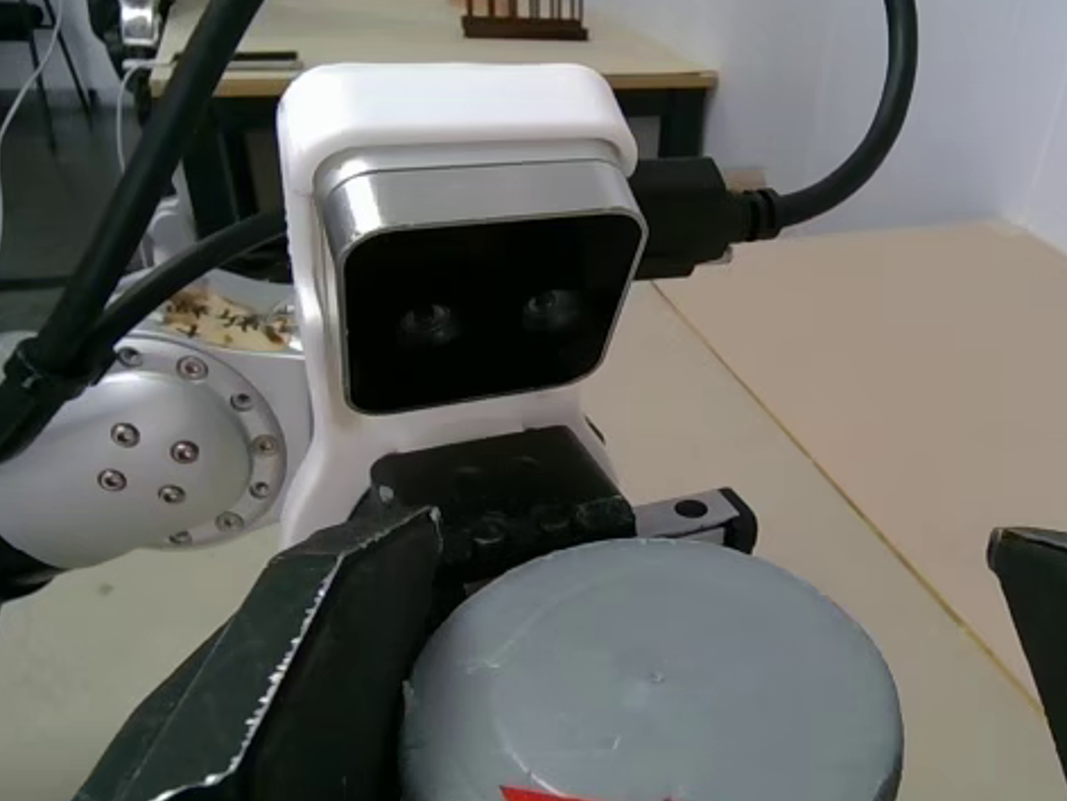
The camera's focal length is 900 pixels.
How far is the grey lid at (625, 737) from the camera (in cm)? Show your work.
Physical size ≈ 4.6 cm
Opposite edges: (408, 698), (898, 787)
Size in the image = sqrt((898 - 408)^2 + (787 - 698)^2) = 498 px
Distance = focal length * physical size / size in the image = 900 * 4.6 / 498 = 8.3 cm
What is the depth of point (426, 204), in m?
0.107
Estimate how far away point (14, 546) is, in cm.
19.4
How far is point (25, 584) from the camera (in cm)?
21.1
